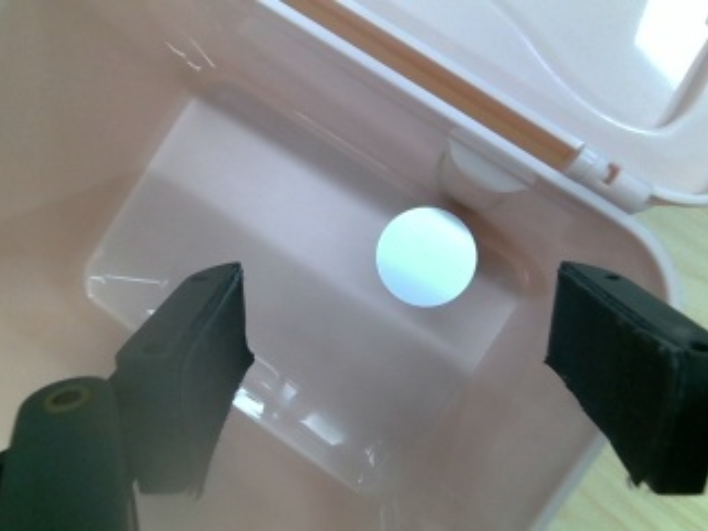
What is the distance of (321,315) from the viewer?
0.832 ft

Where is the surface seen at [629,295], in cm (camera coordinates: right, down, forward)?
(4.8, 0.5, 8.3)

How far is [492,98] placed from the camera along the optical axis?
12.7 cm

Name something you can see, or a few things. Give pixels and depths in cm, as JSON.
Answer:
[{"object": "small white-capped bottle", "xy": [425, 255], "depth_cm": 19.1}]

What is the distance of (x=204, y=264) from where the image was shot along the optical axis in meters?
0.259

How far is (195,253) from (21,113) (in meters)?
0.103

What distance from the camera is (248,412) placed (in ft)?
0.842

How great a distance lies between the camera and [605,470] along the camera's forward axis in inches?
9.51

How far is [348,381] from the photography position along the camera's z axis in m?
0.253

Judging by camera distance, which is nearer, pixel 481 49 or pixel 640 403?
pixel 640 403

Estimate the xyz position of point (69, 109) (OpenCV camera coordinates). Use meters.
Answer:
(-0.118, -0.064, 0.198)

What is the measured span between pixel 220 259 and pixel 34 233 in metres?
0.085

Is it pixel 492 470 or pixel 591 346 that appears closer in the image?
pixel 591 346

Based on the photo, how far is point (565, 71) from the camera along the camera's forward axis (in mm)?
145

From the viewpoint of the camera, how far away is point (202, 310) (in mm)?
81

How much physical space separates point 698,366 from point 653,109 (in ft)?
0.359

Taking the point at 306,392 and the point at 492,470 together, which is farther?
the point at 306,392

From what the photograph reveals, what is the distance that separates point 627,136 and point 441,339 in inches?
5.45
